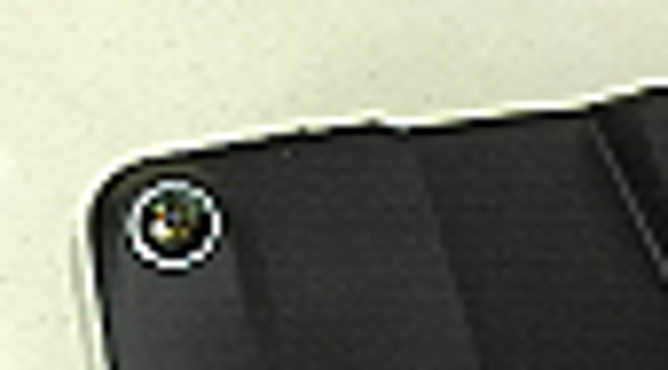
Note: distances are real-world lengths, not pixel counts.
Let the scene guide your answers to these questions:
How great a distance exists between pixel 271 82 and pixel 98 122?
187mm

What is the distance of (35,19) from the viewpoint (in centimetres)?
78.9

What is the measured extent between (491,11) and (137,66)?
16.95 inches

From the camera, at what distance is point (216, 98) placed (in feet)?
2.622

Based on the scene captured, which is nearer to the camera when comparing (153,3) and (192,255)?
(192,255)

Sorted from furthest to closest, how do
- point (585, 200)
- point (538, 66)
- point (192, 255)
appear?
point (538, 66), point (585, 200), point (192, 255)

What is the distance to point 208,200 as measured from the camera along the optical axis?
0.457 meters

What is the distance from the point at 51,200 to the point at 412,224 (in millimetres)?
416

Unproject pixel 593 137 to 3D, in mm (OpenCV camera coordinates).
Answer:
(214, -39, 583)

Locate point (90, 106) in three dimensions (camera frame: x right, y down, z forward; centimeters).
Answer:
(-25.0, -7.9, 76.9)

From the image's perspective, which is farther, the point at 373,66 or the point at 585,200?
the point at 373,66

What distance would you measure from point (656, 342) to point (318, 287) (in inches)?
9.98

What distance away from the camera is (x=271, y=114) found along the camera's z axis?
0.806 meters

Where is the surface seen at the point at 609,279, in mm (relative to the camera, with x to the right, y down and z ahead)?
(207, 71, 520)

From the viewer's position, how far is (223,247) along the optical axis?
45.5 centimetres

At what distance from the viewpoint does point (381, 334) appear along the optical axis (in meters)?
0.444

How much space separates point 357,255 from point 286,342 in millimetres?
73

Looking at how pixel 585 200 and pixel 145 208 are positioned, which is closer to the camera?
pixel 145 208

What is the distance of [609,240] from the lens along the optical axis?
538 millimetres

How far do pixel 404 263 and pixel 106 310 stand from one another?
0.612 feet

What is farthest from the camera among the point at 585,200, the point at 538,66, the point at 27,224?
the point at 538,66

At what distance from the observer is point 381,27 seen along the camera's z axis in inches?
34.23

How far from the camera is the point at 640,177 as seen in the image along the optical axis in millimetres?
547
